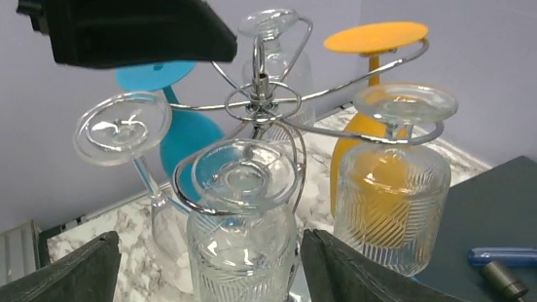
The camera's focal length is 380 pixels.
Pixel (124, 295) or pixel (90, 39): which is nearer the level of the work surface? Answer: pixel (124, 295)
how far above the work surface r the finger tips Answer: approx. 35.5 cm
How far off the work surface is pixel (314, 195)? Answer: approx. 0.0 cm
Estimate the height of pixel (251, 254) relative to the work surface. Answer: approx. 30.0 cm
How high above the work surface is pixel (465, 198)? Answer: approx. 4.6 cm
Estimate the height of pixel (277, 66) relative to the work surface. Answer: approx. 30.3 cm
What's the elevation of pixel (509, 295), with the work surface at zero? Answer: approx. 6.5 cm
